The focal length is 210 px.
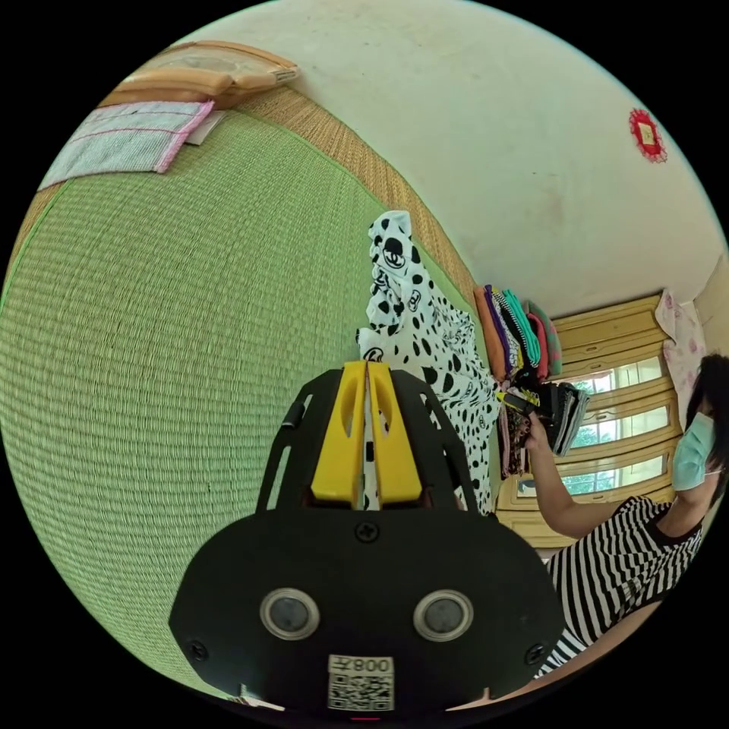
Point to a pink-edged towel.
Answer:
(124, 141)

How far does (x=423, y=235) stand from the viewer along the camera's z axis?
591 millimetres

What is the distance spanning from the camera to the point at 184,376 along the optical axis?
0.122 metres

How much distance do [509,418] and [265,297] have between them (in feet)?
3.864

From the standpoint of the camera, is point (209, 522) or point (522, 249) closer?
point (209, 522)

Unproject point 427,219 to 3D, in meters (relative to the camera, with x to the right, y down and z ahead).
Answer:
(0.221, -0.557, 0.658)

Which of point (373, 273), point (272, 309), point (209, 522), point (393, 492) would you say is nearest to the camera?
point (393, 492)

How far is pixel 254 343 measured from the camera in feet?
0.559

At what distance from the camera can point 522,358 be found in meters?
0.900

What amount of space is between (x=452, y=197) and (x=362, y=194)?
1.823ft

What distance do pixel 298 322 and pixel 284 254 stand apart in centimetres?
8.1

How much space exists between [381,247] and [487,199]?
732 millimetres

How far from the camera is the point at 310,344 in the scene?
0.712ft

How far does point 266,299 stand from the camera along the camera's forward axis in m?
0.185

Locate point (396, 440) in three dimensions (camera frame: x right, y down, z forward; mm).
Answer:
(11, 27, 79)

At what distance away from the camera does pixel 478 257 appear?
3.227ft

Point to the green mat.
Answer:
(175, 304)

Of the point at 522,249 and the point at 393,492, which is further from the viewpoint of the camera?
the point at 522,249

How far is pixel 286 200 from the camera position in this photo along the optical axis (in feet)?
0.703
